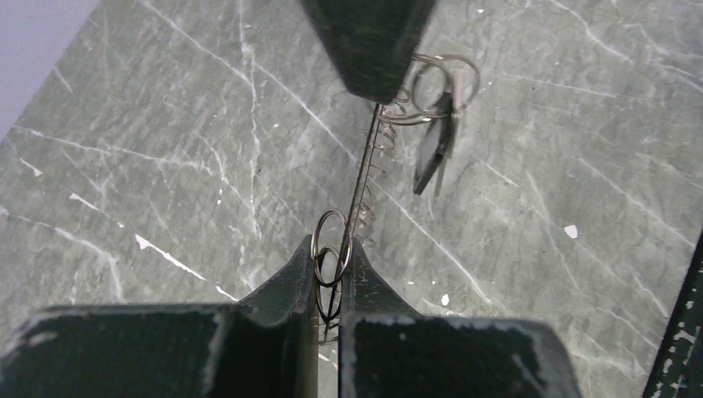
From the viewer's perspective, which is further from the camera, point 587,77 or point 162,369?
point 587,77

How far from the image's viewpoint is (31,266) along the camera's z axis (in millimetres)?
387

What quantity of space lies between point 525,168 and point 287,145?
21.2cm

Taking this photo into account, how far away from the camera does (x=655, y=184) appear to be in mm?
259

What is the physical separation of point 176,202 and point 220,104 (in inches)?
4.50

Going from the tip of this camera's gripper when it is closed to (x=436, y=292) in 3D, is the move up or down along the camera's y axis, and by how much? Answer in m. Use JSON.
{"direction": "down", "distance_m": 0.053}

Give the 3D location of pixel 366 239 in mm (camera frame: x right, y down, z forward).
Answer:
(14, 32, 301)

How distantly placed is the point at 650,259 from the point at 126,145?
0.499 meters

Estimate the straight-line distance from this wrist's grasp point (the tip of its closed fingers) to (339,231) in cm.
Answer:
16.0

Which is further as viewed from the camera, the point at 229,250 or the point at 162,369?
the point at 229,250

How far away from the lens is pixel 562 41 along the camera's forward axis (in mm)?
306

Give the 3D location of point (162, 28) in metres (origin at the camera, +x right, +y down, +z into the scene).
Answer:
(-0.234, -0.215, 0.441)

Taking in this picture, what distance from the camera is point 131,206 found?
1.231 ft

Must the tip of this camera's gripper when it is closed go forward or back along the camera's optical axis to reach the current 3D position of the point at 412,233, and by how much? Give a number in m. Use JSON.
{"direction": "forward", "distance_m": 0.144}

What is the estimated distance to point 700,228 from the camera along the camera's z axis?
0.245m

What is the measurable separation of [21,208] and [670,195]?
2.093ft

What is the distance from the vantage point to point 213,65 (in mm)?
401

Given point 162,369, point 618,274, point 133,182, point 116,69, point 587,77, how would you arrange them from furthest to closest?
point 116,69 > point 133,182 > point 587,77 > point 618,274 > point 162,369

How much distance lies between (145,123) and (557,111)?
1.371 ft

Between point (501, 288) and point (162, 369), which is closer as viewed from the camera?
point (162, 369)

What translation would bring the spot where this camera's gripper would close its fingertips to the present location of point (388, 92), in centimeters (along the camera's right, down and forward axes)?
(1.5, -4.4, -6.3)

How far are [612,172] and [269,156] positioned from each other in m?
0.290

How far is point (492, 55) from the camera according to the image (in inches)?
12.56

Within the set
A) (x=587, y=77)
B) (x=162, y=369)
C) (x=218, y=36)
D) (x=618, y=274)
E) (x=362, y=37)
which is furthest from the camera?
(x=218, y=36)

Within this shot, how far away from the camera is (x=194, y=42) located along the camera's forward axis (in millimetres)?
419

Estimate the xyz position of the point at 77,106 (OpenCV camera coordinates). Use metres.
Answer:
(-0.340, -0.118, 0.440)

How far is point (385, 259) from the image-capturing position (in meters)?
0.293
